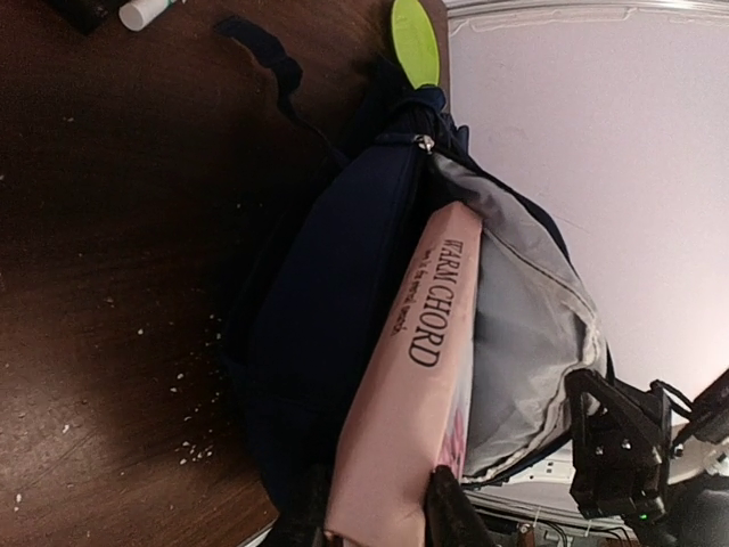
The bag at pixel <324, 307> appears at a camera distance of 18.4 cm.
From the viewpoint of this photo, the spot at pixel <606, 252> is 57.5 cm away.
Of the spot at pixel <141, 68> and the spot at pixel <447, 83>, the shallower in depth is the spot at pixel <141, 68>.
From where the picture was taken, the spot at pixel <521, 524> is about 64.9 cm away.
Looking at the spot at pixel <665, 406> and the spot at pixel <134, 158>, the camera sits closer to the spot at pixel <134, 158>.
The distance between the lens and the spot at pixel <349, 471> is 8.6 cm.
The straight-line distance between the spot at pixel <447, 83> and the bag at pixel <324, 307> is 56.4 cm.
